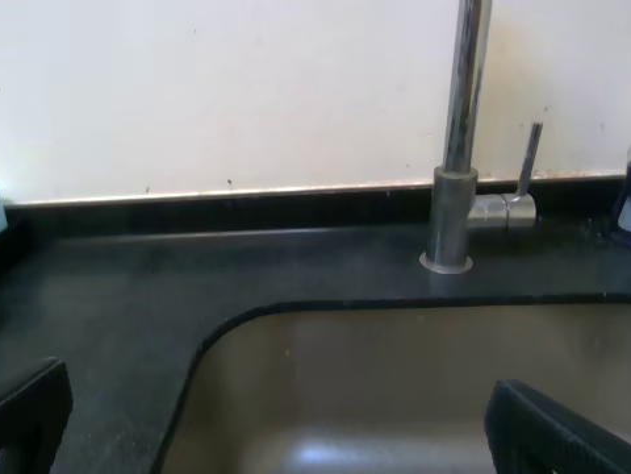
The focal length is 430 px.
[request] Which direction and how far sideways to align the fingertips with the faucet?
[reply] right: 162 mm
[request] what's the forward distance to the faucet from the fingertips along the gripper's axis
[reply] 284 mm
